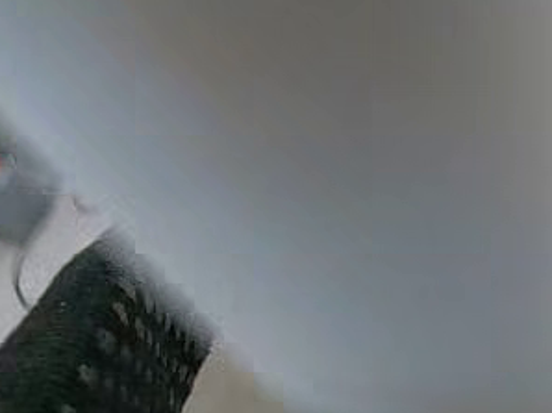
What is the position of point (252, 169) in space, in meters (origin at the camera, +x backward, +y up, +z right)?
(-0.081, 0.004, -0.002)

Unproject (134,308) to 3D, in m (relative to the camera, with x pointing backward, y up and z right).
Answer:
(-0.082, -0.011, -0.015)

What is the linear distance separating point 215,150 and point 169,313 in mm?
20

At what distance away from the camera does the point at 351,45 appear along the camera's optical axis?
0.072 m

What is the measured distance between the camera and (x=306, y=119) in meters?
0.077

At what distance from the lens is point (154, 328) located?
3.26 inches

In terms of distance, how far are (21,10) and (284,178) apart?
0.030 m

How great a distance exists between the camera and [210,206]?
3.29 inches

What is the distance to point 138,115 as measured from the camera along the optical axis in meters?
0.080

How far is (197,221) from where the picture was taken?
0.085 metres

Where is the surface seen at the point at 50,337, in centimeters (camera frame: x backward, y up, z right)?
(-7.3, -1.2, -2.1)

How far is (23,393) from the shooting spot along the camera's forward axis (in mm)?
67

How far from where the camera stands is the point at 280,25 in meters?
0.071

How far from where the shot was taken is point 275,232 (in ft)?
0.275

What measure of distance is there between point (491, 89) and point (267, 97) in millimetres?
23
